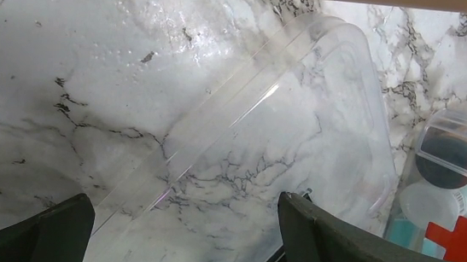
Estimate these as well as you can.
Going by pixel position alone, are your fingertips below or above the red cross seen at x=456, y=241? above
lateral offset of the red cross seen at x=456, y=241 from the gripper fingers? right by 0.223 m
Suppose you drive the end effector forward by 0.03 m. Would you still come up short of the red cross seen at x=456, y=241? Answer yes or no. yes
